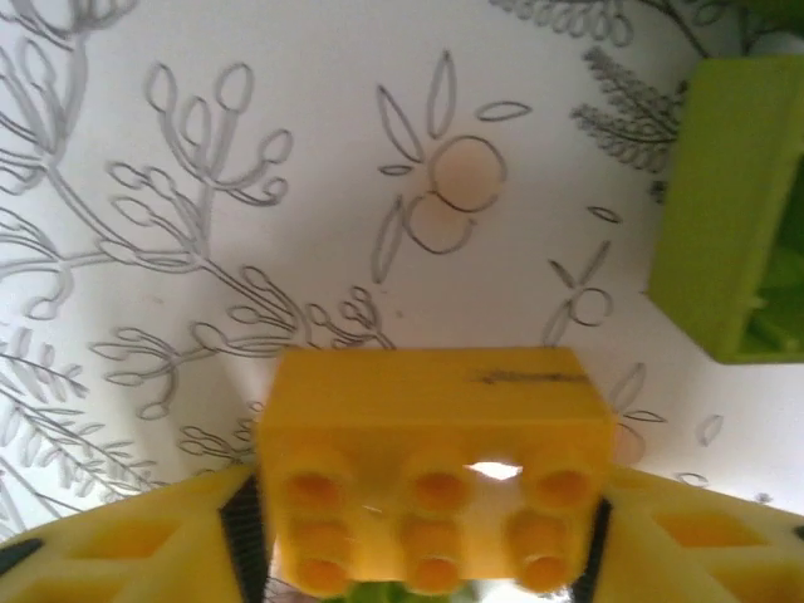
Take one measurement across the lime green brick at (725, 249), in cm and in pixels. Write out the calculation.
Physical span ≈ 3.4 cm
Edges: (725, 59), (725, 362)
Apparent span = 362 - 59 = 303 px
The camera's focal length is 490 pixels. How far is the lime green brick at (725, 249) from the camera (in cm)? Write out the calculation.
Depth = focal length · physical span / apparent span = 490 · 3.4 / 303 = 5.5 cm
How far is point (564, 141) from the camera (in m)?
0.067
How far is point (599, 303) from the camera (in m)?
0.077
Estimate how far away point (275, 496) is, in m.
0.069
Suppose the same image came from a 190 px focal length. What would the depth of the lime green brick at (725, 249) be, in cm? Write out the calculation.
Depth = focal length · physical span / apparent span = 190 · 3.4 / 303 = 2.1 cm
